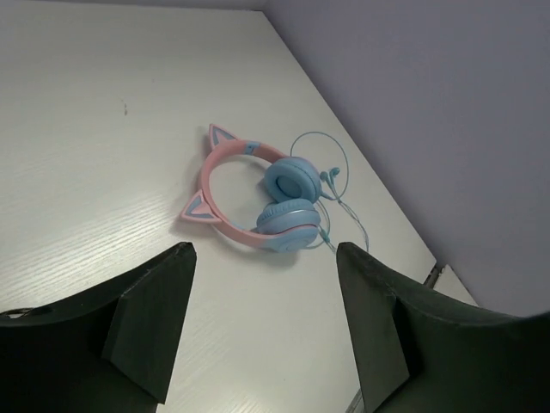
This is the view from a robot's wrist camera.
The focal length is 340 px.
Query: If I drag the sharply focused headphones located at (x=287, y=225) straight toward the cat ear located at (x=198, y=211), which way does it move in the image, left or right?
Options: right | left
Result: left
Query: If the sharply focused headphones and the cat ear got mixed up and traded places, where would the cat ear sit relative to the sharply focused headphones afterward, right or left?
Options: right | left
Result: right
